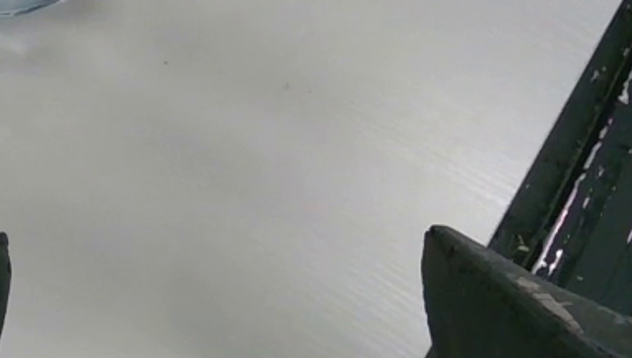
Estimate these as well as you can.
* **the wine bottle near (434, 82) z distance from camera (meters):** Wine bottle not visible
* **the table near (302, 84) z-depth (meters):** 0.419
